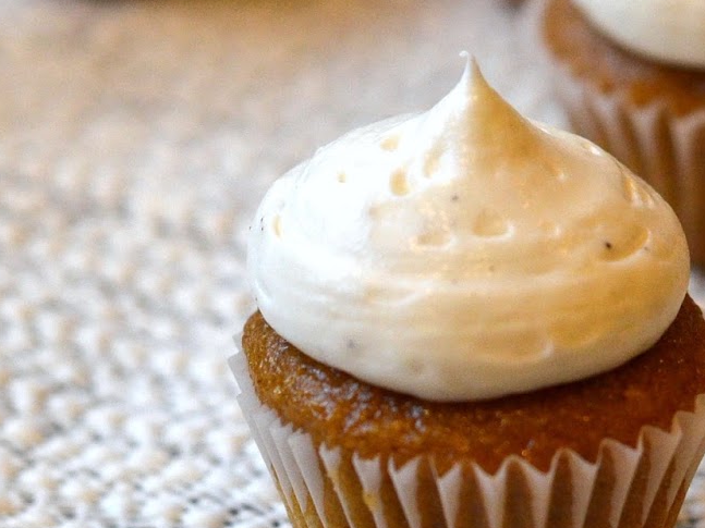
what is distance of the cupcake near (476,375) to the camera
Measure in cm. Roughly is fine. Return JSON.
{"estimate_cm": 30}
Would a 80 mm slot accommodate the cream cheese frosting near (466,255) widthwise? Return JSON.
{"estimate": true}
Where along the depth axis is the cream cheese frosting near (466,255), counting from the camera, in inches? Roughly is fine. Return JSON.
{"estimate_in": 12}
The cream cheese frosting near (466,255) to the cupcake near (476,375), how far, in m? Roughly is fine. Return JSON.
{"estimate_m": 0.01}
